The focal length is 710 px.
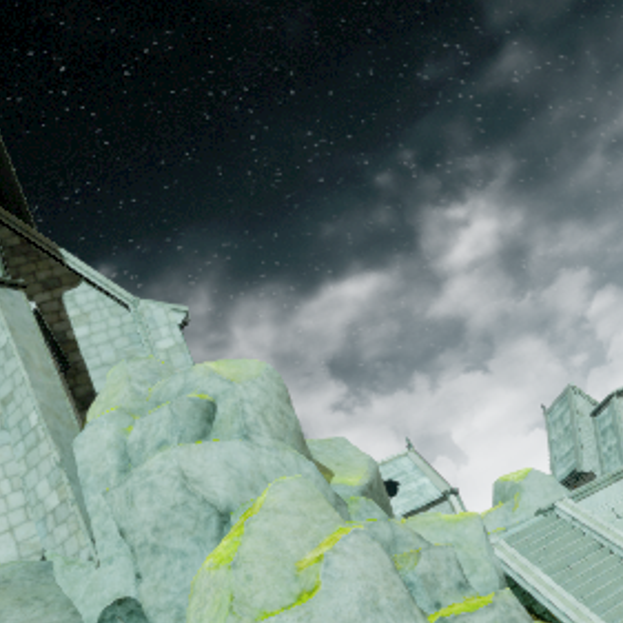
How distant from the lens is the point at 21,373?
16.5m

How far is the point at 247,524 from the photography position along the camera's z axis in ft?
36.6

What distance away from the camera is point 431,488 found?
57.7 metres

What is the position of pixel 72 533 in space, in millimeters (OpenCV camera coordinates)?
(-4398, 4335, 14868)

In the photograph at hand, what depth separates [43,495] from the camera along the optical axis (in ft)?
51.1

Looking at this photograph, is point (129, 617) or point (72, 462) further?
point (72, 462)

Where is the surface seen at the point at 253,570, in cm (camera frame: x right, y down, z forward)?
(-71, 370, 1031)

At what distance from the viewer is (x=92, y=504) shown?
15.0 meters

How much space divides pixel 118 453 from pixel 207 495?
2.76 meters

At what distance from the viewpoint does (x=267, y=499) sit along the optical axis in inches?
460

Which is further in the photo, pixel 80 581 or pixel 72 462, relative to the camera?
pixel 72 462

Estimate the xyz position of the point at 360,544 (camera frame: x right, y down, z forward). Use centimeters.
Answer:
(82, 356, 1075)

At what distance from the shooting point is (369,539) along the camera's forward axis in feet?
35.8

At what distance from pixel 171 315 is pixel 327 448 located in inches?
242

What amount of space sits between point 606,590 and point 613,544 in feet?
5.58

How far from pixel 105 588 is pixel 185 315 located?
8976mm

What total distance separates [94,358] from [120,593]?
8502 millimetres

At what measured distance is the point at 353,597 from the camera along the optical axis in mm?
9908

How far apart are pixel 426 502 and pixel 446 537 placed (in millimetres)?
43691

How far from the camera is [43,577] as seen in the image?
14.6 m
